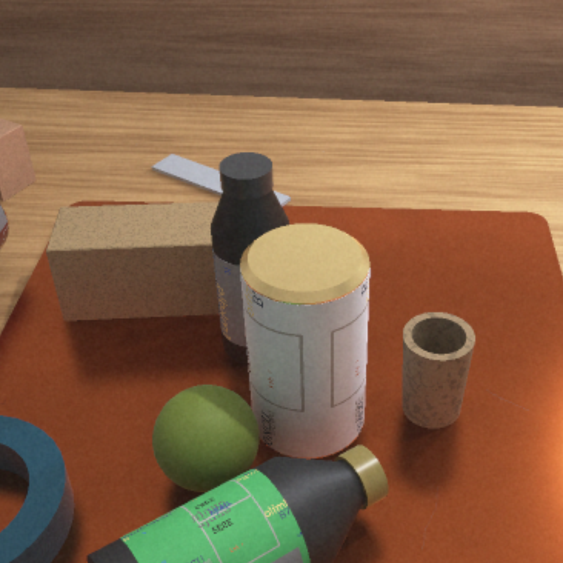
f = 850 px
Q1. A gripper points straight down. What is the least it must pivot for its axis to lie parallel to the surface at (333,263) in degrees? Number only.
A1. 90

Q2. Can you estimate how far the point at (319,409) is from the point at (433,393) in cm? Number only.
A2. 7.0

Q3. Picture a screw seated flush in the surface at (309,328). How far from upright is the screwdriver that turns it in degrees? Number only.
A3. 90

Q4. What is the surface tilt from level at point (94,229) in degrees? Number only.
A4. 0

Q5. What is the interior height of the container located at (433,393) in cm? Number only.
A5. 5.4

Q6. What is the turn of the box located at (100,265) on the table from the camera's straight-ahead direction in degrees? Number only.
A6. 90

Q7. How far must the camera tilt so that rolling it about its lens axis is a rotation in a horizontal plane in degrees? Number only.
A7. 52

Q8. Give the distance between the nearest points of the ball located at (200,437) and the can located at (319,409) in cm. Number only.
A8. 0.5

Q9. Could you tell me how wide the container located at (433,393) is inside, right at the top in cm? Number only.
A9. 3.1

